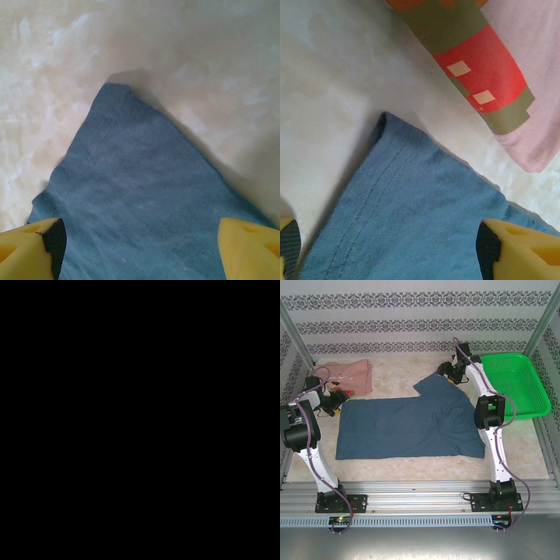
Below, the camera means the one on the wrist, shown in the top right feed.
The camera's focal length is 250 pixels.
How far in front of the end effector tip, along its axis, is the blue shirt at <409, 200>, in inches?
1.1
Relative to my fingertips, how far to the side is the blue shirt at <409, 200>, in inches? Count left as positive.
-0.4
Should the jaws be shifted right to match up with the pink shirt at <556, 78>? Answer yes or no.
Yes
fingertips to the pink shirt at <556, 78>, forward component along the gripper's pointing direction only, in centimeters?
5.6
